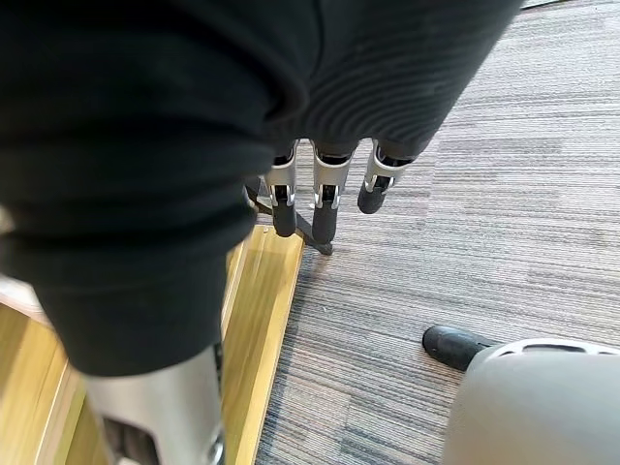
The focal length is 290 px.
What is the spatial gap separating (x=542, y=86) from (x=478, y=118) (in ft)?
0.397

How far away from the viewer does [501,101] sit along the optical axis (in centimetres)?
57.3

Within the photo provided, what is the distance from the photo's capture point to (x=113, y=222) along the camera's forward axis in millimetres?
44

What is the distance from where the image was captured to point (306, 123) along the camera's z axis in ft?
0.216

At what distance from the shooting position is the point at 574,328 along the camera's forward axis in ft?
1.440

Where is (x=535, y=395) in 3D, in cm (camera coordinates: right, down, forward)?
(8.3, 5.5, 10.3)

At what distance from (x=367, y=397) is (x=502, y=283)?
30.9 centimetres

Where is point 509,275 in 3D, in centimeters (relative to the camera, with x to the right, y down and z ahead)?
(35.0, 5.5, 49.3)

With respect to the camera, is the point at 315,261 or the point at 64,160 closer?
the point at 64,160

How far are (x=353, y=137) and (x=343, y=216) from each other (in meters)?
0.581

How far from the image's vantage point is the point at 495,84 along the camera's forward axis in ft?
1.927

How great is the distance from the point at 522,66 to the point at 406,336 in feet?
1.908

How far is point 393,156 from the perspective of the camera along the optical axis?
11.1cm

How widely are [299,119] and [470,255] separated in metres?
0.553

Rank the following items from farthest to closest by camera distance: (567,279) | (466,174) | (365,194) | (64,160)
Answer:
(466,174), (567,279), (365,194), (64,160)

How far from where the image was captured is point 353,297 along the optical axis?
59.1 centimetres

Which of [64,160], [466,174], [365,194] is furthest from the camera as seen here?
[466,174]

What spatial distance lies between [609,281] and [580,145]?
237 millimetres

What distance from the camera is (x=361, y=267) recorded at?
0.599 meters

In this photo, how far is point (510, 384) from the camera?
11.0cm

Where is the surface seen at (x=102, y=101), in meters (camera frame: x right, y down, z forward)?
(-0.025, -0.017, 0.036)

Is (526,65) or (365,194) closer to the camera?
(365,194)

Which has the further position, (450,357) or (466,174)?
(466,174)
